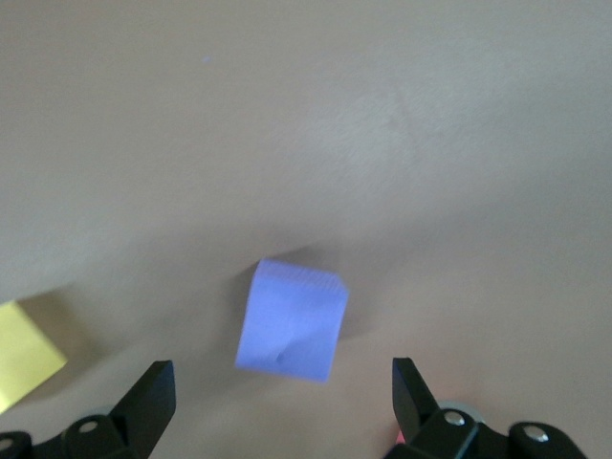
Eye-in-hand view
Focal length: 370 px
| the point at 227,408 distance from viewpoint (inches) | 11.5 |
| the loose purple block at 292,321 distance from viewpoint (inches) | 9.0 |
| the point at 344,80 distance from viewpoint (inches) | 10.9 |
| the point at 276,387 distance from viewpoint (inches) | 11.5 |
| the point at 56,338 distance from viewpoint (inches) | 11.0 |
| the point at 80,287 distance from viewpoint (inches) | 11.0 |
